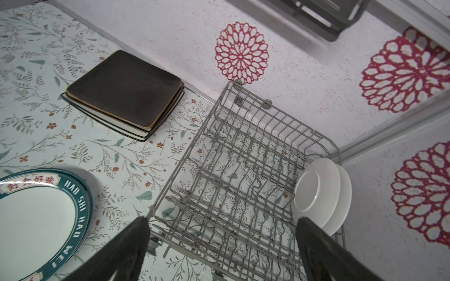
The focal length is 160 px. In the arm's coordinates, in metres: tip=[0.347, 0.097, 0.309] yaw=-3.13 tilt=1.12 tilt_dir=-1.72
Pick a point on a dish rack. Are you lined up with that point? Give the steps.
Dish rack: at (227, 224)
Going straight down, the gripper lands at: (180, 248)
Offset right in the picture ~ 0.106 m
Offset up in the picture ~ 0.044 m
Picture right, in the arm's axes = (cos(yaw), sin(yaw)) = (cos(-3.13), sin(-3.13)) = (-1.000, -0.012)
Picture up, in the arm's axes = (-sin(yaw), cos(yaw)) = (0.012, -1.000)
Move = offset right * picture right + offset up * picture up = 0.106 * (-1.000, -0.012) + 0.044 * (0.012, -1.000) = (-0.105, -0.045) m
Goal = tip + move = (0.347, 0.097) + (-0.105, -0.045) = (0.242, 0.052) m
Length of the move = sqrt((-0.105)**2 + (-0.045)**2) = 0.114 m
Lined up (within 0.02 m)? 0.114 >= 0.02, so no
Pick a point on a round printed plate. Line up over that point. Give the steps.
Round printed plate: at (46, 197)
Going straight down, the gripper lands at: (180, 248)
Offset right in the picture ~ -0.245 m
Offset up in the picture ~ 0.071 m
Picture right, in the arm's axes = (cos(yaw), sin(yaw)) = (cos(-3.13), sin(-3.13)) = (-1.000, -0.012)
Picture up, in the arm's axes = (-sin(yaw), cos(yaw)) = (0.012, -1.000)
Move = offset right * picture right + offset up * picture up = -0.245 * (-1.000, -0.012) + 0.071 * (0.012, -1.000) = (0.246, -0.068) m
Goal = tip + move = (0.347, 0.097) + (0.246, -0.068) = (0.593, 0.029) m
Length of the move = sqrt(0.246**2 + (-0.068)**2) = 0.255 m
Lined up before the move (within 0.02 m)? 0.255 >= 0.02, so no
